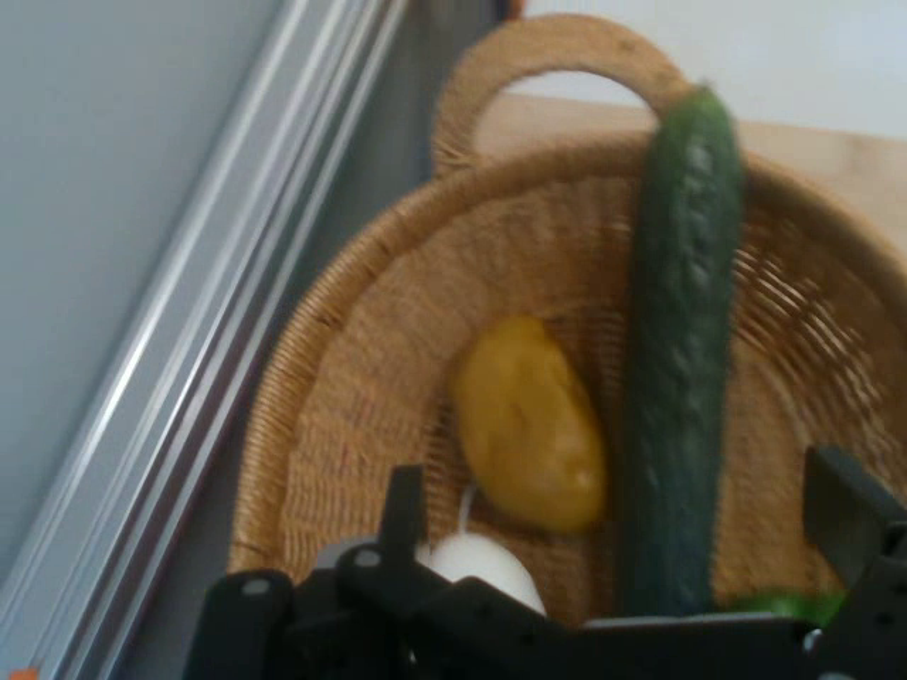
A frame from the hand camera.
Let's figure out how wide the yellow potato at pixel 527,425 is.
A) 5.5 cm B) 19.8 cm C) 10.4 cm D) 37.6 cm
A
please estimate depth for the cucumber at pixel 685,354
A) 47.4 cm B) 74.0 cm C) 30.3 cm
C
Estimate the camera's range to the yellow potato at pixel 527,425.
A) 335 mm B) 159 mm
A
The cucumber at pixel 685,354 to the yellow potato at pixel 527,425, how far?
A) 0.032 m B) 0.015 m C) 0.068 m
C
